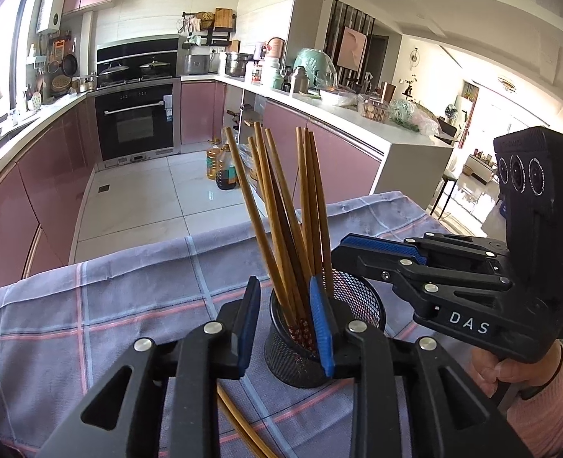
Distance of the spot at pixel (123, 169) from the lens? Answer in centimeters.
175.6cm

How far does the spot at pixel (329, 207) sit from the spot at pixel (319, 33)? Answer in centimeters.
331.7cm

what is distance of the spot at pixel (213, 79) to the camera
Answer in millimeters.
1750mm

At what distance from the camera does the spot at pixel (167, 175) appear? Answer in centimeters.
176.7cm

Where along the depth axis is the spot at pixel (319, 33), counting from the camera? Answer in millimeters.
2379mm

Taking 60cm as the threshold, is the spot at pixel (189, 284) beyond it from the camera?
no

